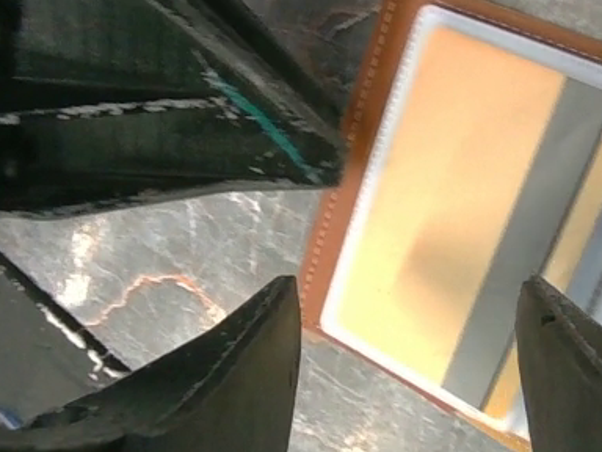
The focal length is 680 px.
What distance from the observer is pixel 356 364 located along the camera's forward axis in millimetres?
205

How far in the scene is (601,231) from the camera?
0.476ft

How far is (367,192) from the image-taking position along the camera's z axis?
179mm

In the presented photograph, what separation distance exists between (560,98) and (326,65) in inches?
2.86

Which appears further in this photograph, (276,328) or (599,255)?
(599,255)

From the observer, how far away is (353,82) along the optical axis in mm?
189

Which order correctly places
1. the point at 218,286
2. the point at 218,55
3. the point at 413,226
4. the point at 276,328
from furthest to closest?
the point at 218,286 > the point at 413,226 > the point at 218,55 > the point at 276,328

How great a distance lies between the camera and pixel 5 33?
0.140 meters

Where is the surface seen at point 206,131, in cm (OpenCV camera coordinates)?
(-2.0, -2.1, 15.7)

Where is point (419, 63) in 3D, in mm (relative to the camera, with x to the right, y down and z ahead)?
(29, -40, 162)

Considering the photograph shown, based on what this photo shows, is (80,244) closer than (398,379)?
No

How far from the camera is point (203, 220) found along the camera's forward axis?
23.4 cm

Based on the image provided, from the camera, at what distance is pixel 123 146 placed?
6.23 inches

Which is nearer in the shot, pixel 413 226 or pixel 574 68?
pixel 574 68

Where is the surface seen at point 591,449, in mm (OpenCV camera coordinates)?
(37, 29, 82)

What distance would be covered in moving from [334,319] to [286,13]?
8.9cm

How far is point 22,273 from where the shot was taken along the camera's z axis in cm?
30.4

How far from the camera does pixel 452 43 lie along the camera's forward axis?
0.157 m

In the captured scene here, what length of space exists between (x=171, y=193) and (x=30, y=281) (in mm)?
163

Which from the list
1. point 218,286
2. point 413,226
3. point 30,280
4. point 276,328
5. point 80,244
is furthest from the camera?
point 30,280

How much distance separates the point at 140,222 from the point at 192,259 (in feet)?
0.087

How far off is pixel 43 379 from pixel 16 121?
0.186 m

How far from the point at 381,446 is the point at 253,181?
9.3 centimetres
